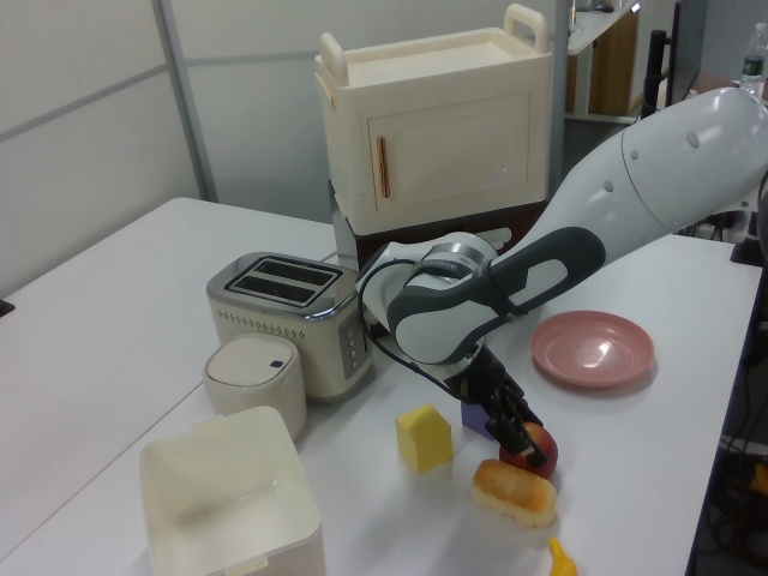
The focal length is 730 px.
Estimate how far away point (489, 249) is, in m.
0.861
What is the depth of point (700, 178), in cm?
63.6
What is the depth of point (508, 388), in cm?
98.2
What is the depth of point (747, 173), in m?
0.628
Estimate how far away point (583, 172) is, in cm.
70.4
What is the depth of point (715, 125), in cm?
62.1
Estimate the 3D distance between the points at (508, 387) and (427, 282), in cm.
25.9
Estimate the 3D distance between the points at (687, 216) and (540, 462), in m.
0.418
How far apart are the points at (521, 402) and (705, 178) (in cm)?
46.6
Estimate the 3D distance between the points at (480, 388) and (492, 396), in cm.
2.0
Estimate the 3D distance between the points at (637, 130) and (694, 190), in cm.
7.7
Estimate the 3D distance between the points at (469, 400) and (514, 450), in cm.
8.4
